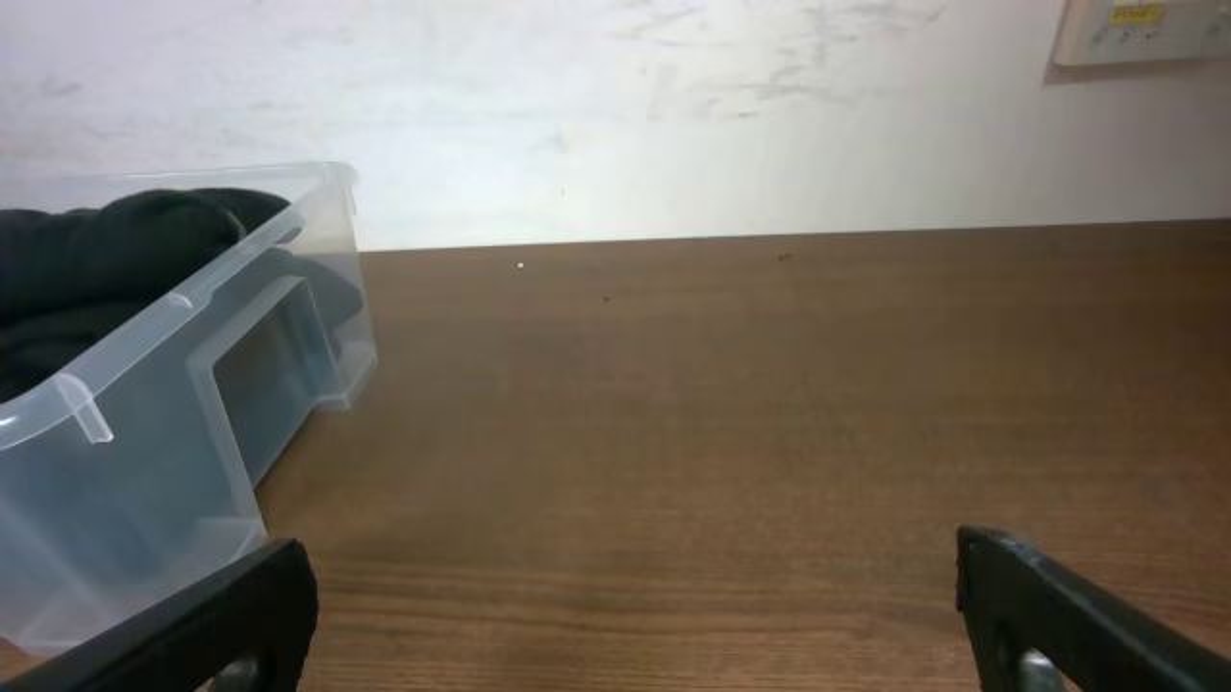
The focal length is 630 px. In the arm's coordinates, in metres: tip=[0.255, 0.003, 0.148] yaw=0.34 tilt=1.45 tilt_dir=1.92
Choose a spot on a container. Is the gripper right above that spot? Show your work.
Container: pixel (143, 441)
Spot straight below the gripper: below the picture
Offset right in the picture ≈ -0.185 m
Offset up in the picture ≈ 0.121 m
Picture right, in the arm's axes = (cos(yaw), sin(yaw)) = (cos(0.34), sin(0.34)) = (0.943, 0.333)
Picture up, in the arm's axes = (-sin(yaw), cos(yaw)) = (-0.333, 0.943)
Move = offset right × picture right + offset up × picture up = -0.185 × (0.943, 0.333) + 0.121 × (-0.333, 0.943) = (-0.215, 0.052) m
Goal = tip + move = (0.255, 0.003) + (-0.215, 0.052) = (0.040, 0.055) m
Length of the move = √((-0.215)² + 0.052²) = 0.221 m
Lined up (within 0.02 m)? 0.221 ≥ 0.02, so no
